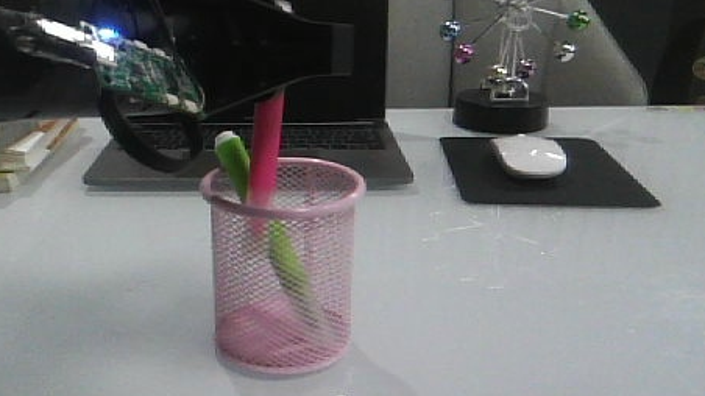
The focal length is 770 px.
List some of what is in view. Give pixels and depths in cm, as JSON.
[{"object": "white computer mouse", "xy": [529, 156], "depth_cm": 70.5}, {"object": "ferris wheel desk toy", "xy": [504, 102], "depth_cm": 87.8}]
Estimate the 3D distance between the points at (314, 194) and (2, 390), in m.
0.208
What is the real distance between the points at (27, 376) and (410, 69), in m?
0.845
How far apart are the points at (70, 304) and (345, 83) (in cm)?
48.5
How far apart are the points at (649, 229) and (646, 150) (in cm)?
24.2
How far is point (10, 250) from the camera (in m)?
0.589
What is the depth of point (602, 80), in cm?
102.2
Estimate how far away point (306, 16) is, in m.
0.860
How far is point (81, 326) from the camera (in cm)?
47.8
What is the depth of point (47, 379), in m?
0.424
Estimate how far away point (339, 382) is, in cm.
42.1
